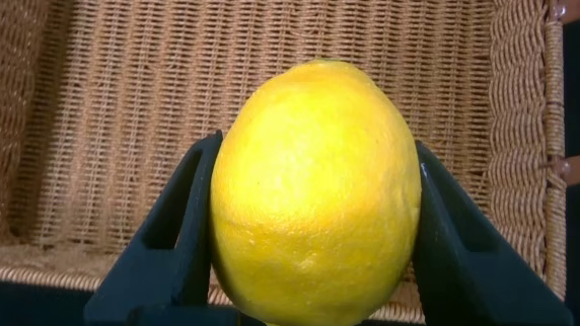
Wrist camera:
**Question:** Estimate the camera's range to the oval yellow lemon seen at (314, 195). Give it in millimeters. Roughly is fine.
**Answer:** about 84 millimeters

**Question:** Depth to the spot at pixel (402, 111), please. Give it in millimeters. Roughly is fine.
**Answer:** about 276 millimeters

**Question:** Camera-to-spot at pixel (11, 130) range? Give it in millimeters. Roughly is fine.
**Answer:** about 247 millimeters

